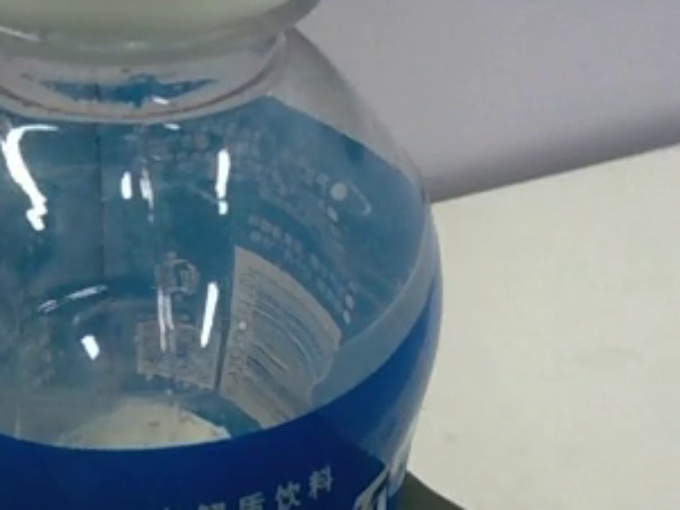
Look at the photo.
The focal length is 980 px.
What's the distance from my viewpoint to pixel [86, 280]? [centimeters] about 7.3 centimeters
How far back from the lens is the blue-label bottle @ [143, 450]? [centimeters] about 7.2 centimeters
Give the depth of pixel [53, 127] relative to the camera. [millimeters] about 74 millimeters
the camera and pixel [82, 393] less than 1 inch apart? no
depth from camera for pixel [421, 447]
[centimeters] about 70.0 centimeters
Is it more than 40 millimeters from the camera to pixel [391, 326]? yes
